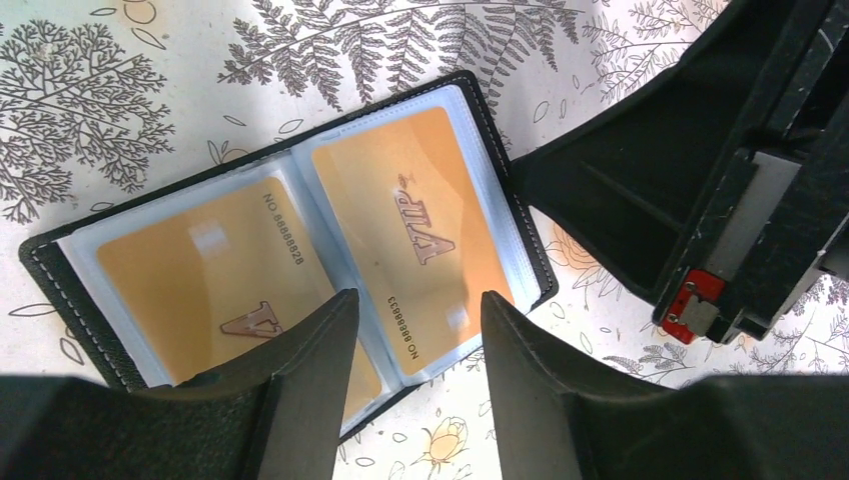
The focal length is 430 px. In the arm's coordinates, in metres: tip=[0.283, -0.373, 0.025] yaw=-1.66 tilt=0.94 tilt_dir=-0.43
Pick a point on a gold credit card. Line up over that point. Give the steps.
Gold credit card: pixel (393, 174)
Going straight down, the gripper lands at: (412, 296)
Gap right in the picture ≈ -0.008 m
Gap up in the picture ≈ 0.042 m
Picture right, in the arm's axes = (cos(yaw), sin(yaw)) = (cos(-1.66), sin(-1.66)) = (-0.089, -0.996)
Picture up, in the arm's axes = (-sin(yaw), cos(yaw)) = (0.996, -0.089)
Move = gap right × picture right + gap up × picture up = -0.008 × (-0.089, -0.996) + 0.042 × (0.996, -0.089) = (0.043, 0.004) m
Goal = tip + move = (0.283, -0.373) + (0.043, 0.004) = (0.326, -0.369) m
Length of the move = √(0.043² + 0.004²) = 0.043 m
Lined up to begin with (within 0.02 m)? 0.043 ≥ 0.02, so no
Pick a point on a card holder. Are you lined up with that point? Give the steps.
Card holder: pixel (186, 229)
Going straight down, the gripper lands at: (412, 296)
Gap right in the picture ≈ -0.071 m
Gap up in the picture ≈ 0.023 m
Picture right, in the arm's axes = (cos(yaw), sin(yaw)) = (cos(-1.66), sin(-1.66)) = (-0.089, -0.996)
Picture up, in the arm's axes = (-sin(yaw), cos(yaw)) = (0.996, -0.089)
Move = gap right × picture right + gap up × picture up = -0.071 × (-0.089, -0.996) + 0.023 × (0.996, -0.089) = (0.029, 0.069) m
Goal = tip + move = (0.283, -0.373) + (0.029, 0.069) = (0.312, -0.304) m
Length of the move = √(0.029² + 0.069²) = 0.075 m
Lined up (within 0.02 m)? 0.075 ≥ 0.02, so no
